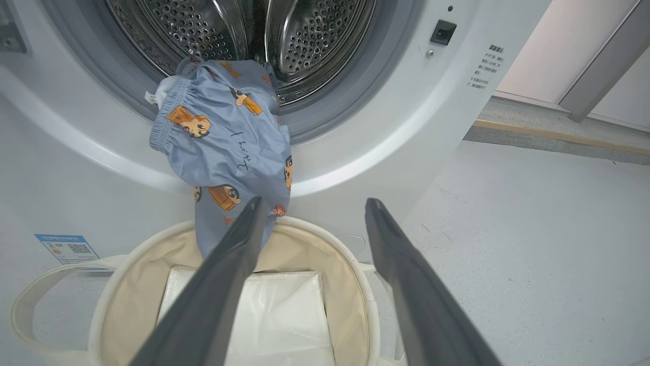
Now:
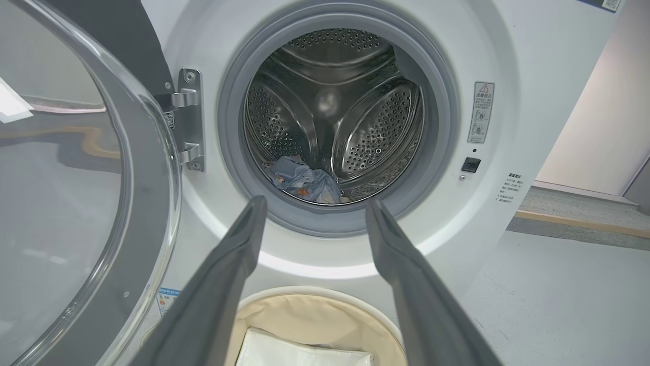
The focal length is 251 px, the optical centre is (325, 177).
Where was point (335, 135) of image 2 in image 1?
[267, 20]
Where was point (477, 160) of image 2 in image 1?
[452, 26]
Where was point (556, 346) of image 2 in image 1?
[494, 241]
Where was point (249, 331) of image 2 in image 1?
[173, 270]
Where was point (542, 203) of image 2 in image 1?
[489, 110]
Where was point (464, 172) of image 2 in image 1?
[433, 45]
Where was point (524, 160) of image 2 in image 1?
[512, 25]
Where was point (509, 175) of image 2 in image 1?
[489, 47]
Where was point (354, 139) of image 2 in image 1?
[292, 24]
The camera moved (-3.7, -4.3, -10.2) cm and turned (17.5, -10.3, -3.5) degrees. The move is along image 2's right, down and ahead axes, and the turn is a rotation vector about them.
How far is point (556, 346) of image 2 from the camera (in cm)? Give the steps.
In image 1: (494, 241)
Lens distortion: too large to triangulate
Depth ≈ 63.4 cm
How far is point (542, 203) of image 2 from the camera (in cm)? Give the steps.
In image 1: (489, 110)
Lens distortion: too large to triangulate
Depth ≈ 117.3 cm
